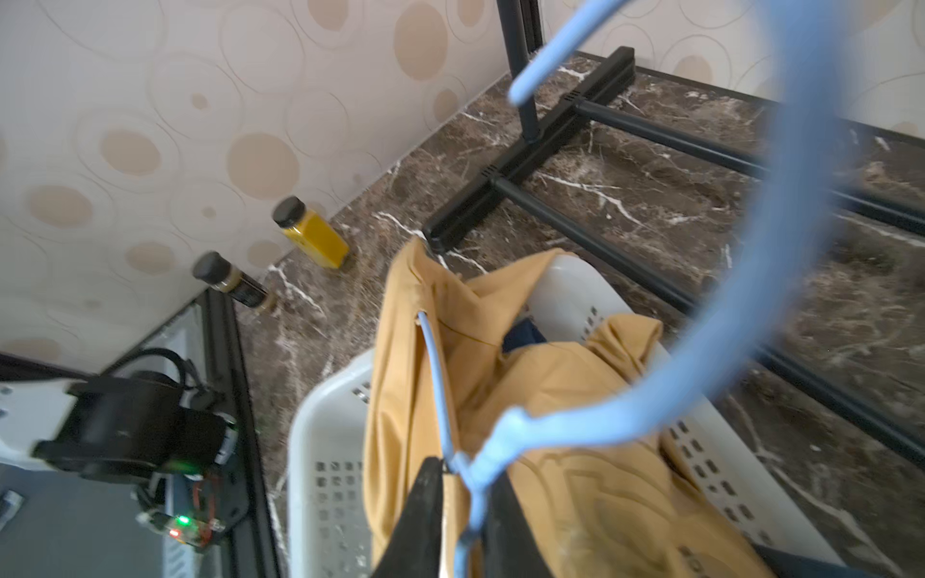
Q: From the wrist camera view, is the basket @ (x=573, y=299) on the gripper's left side?
A: no
Q: Is the small bottle @ (x=303, y=225) less than 10 inches from where the fingers end?
A: no
Q: Would a 4 inches advance of the TCP along its approach vector fall short of the basket?
A: yes
